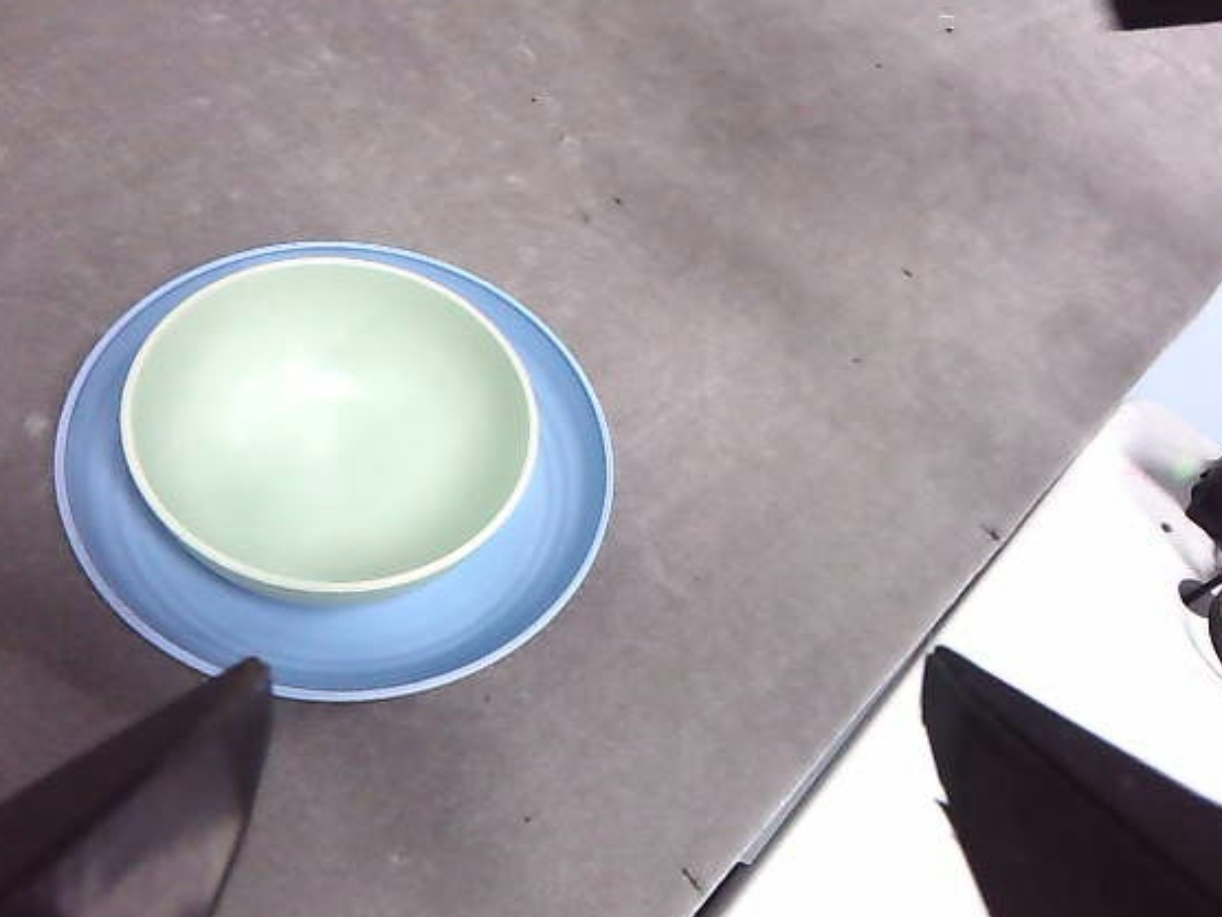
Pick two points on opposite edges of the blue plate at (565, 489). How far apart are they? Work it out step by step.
Real span ≈ 20.4 cm
Edges: (56, 471), (612, 471)
Apparent span = 612 - 56 = 556 px
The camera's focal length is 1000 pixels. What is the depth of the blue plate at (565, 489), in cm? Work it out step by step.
Depth = focal length · real span / apparent span = 1000 · 20.4 / 556 = 36.7 cm
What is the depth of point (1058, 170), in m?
0.645
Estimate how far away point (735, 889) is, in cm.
35.0
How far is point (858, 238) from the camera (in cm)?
55.6
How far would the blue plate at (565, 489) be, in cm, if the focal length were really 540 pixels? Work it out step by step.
Depth = focal length · real span / apparent span = 540 · 20.4 / 556 = 19.8 cm
